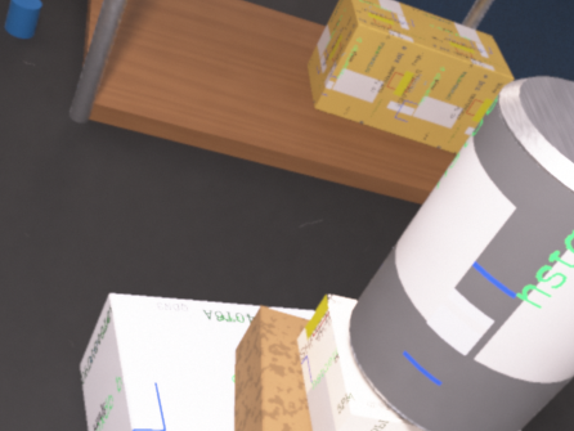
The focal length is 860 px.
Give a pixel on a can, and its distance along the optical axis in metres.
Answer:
[528,259], 0.252 metres

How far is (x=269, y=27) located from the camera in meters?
0.734

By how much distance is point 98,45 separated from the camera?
51.3 centimetres

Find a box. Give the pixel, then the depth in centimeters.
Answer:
(406,71), 64.4 centimeters

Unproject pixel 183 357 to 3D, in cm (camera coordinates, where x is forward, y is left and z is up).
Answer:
(36.3, 4.4, -6.1)

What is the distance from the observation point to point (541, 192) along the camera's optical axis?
244mm

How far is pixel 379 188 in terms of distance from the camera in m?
0.628

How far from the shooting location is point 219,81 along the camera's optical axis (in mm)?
632

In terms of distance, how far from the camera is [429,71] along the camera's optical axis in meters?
0.645

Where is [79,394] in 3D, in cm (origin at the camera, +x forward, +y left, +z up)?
(39.1, 9.7, -8.3)

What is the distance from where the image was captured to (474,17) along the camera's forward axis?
2.598 feet

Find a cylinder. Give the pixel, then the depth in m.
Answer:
(22, 16), 0.581 m

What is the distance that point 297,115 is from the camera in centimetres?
64.2
